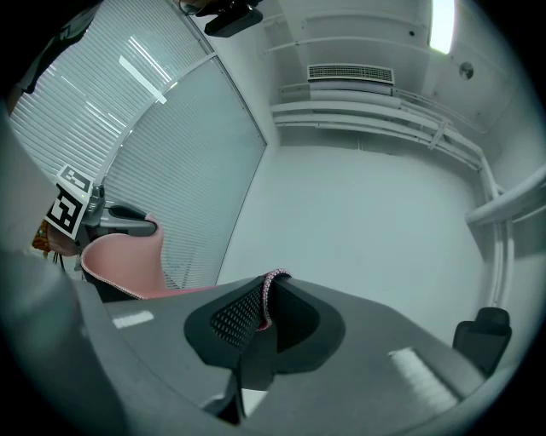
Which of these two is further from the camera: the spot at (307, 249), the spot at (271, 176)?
The spot at (271, 176).
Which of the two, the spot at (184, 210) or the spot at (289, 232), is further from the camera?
The spot at (289, 232).
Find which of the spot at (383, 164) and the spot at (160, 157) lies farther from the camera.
The spot at (383, 164).
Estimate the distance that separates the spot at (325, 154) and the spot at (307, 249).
43.4 in.
